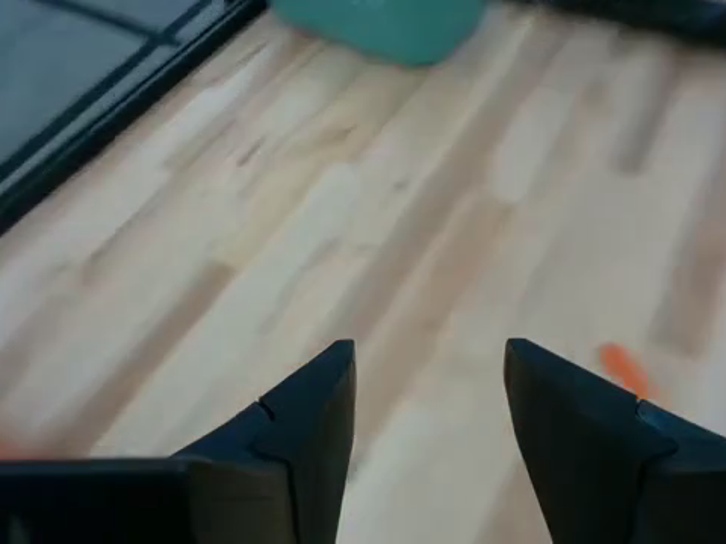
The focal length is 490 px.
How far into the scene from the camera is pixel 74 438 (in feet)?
1.201

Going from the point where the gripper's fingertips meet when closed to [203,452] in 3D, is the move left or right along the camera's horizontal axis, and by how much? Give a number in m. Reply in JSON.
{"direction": "left", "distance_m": 0.035}

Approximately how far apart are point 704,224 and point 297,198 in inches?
14.50

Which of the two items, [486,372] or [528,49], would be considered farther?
[528,49]

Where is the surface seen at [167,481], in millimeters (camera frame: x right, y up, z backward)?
(-14, -15, -35)

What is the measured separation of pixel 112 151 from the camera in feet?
1.737

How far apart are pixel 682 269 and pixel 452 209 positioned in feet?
0.655

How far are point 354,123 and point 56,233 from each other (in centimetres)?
31.0

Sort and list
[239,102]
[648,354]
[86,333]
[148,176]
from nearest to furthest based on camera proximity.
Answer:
[648,354], [86,333], [148,176], [239,102]

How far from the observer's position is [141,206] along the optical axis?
1.591ft

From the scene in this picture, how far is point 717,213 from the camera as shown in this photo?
419 millimetres

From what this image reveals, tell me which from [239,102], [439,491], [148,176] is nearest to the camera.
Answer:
[439,491]

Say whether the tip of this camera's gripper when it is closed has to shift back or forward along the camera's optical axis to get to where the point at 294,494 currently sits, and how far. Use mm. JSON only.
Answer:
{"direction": "back", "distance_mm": 50}

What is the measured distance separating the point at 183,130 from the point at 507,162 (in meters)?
0.344

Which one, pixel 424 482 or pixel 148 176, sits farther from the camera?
pixel 148 176

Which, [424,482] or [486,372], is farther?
[486,372]

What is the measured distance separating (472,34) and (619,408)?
0.608m

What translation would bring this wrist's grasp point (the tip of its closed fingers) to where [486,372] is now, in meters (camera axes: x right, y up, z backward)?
(0.078, -0.055, -0.255)

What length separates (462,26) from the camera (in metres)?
0.514

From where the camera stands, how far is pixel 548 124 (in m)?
0.495

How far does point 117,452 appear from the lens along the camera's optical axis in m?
0.358

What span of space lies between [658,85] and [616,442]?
22.83 inches

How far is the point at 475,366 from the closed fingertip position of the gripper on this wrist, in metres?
0.273

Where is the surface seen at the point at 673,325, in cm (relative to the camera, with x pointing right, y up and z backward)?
(24.3, -4.2, -36.8)

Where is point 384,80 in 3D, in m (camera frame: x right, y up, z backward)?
(0.025, 0.216, -0.554)

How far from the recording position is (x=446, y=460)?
33.3 cm

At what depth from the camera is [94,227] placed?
18.73 inches
